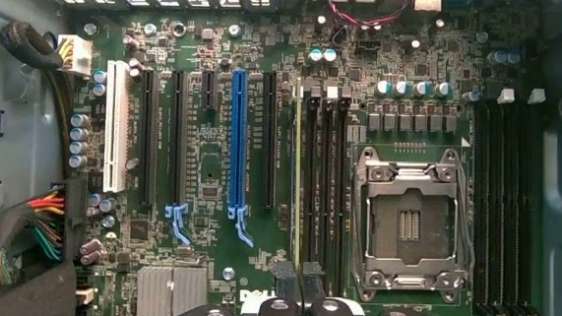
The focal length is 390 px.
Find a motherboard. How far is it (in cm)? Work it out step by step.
Location: (254, 142)
Endpoints: (77, 174), (530, 174)
Apparent size = 530 - 77 = 453 px
True size ~ 30.9 cm
Distance from the camera = focal length * true size / apparent size = 390 * 30.9 / 453 = 26.6 cm
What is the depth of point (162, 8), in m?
0.264
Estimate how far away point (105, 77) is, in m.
0.259
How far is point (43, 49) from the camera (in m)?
0.223
